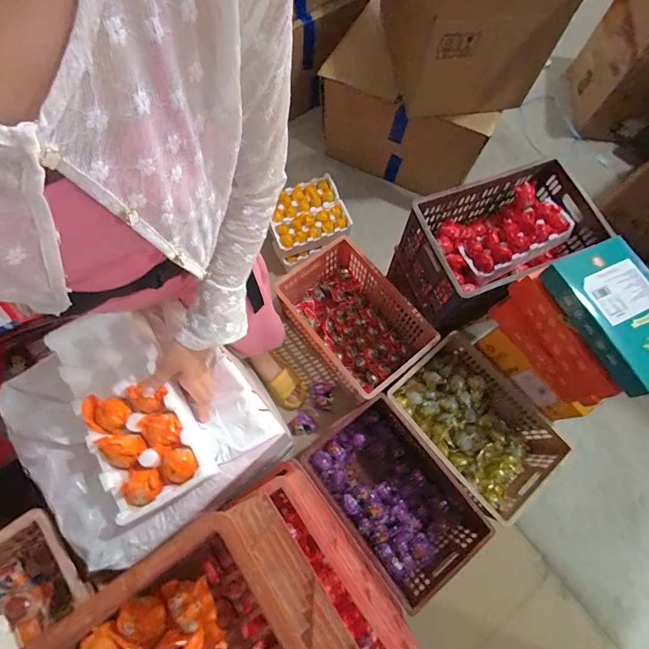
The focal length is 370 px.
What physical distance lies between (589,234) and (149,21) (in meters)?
1.158

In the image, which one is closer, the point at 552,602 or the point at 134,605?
the point at 134,605

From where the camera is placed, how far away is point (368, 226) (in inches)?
62.51

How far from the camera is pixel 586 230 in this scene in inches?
40.03

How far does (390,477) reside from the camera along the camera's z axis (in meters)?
1.217

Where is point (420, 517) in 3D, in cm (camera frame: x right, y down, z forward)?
(29.6, 59.8, 114.7)

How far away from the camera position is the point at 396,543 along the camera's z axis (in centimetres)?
107.4

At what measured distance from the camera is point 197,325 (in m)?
0.494

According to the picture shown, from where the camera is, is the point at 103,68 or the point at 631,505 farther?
the point at 631,505

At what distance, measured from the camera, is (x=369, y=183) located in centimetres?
159.0

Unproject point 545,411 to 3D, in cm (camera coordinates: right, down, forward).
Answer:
(63.9, 25.2, 106.9)

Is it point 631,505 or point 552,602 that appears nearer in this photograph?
point 552,602

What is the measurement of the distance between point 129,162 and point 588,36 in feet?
6.915

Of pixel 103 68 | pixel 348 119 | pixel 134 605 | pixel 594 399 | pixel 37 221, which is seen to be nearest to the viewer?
pixel 103 68

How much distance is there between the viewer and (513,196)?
111.6 centimetres

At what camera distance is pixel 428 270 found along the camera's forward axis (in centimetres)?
107.8

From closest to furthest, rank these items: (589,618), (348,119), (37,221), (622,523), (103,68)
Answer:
1. (103,68)
2. (37,221)
3. (589,618)
4. (622,523)
5. (348,119)

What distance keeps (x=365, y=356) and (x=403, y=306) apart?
0.782ft

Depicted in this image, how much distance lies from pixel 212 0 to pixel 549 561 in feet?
5.211

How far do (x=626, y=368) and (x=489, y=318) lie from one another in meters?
0.378

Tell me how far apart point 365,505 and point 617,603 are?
2.740ft

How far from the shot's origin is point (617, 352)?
730mm

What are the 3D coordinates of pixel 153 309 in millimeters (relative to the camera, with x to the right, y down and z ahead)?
(-285, -24, 616)
